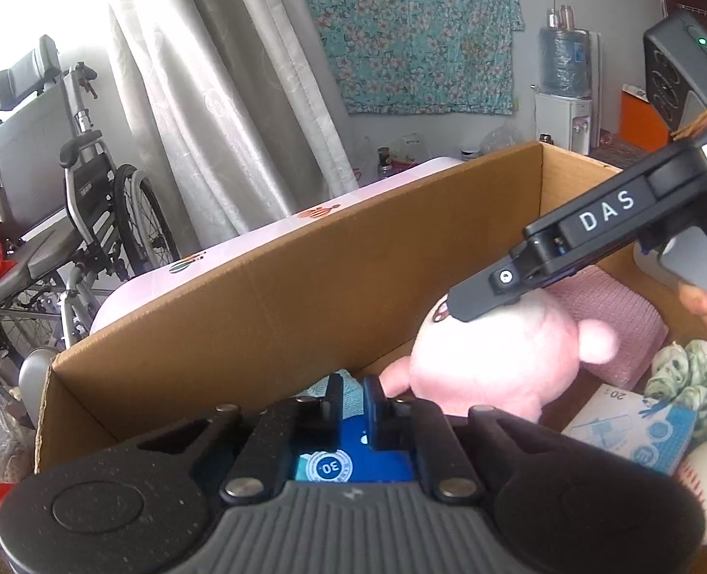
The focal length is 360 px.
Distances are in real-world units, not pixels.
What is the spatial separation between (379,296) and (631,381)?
0.587 ft

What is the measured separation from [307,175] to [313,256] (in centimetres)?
68.1

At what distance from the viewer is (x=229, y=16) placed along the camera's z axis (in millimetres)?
567

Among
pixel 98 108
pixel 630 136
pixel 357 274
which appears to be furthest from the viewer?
pixel 630 136

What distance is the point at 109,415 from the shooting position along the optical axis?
0.165 m

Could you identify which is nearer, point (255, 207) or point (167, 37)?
point (167, 37)

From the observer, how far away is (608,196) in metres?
0.101

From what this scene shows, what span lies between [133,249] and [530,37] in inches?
81.89

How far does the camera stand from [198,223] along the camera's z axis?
899 millimetres

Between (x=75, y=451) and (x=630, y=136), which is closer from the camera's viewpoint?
(x=75, y=451)

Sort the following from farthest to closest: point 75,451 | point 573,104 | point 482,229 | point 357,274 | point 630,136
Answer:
point 630,136, point 573,104, point 482,229, point 357,274, point 75,451

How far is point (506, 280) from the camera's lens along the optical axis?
145 mm

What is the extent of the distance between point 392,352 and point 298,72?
664 millimetres

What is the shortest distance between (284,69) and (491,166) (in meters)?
0.610

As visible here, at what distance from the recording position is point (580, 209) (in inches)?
4.26

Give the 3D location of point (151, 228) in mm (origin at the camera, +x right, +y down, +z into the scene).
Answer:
(-621, -185, 971)

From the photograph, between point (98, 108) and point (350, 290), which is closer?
point (350, 290)

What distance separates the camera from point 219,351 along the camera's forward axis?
0.191 meters

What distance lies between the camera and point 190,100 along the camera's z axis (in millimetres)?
593

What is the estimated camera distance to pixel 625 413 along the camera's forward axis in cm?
14.6

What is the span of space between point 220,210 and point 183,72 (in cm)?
32.7

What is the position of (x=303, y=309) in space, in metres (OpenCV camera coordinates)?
(-0.029, 0.013, 0.208)

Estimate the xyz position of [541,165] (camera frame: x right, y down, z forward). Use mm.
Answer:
(161, -106, 266)
